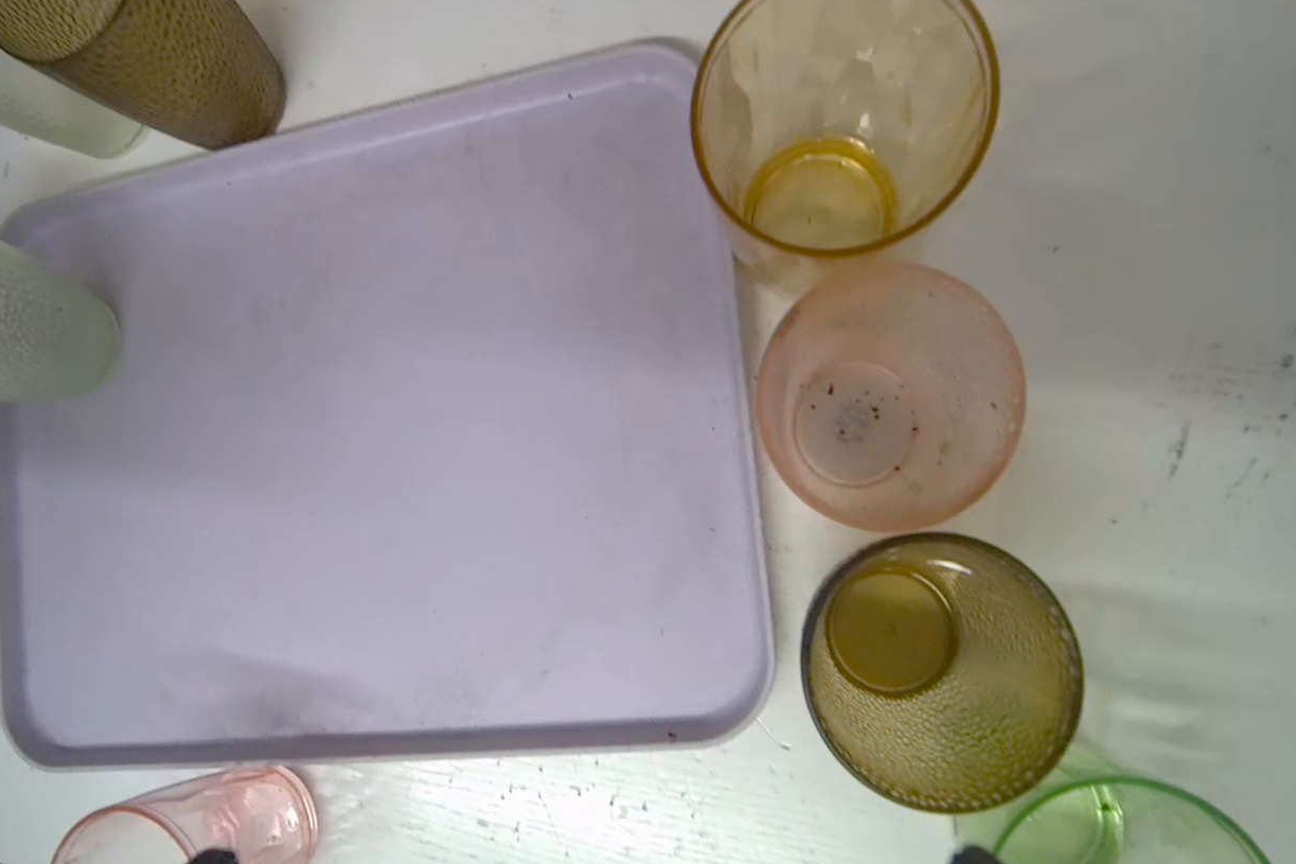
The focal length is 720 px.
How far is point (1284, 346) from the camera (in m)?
0.250
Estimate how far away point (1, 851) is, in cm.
37.3
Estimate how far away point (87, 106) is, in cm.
33.3
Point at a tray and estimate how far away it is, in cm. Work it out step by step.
Location: (388, 515)
Opposite edges: (361, 115), (390, 753)
Span in pixels = √((390 − 361)² + (753 − 115)²) = 639 px
Physical span ≈ 27.3 cm
Distance from the camera = focal length × physical span ÷ span in pixels = 720 × 27.3 ÷ 639 = 30.8 cm
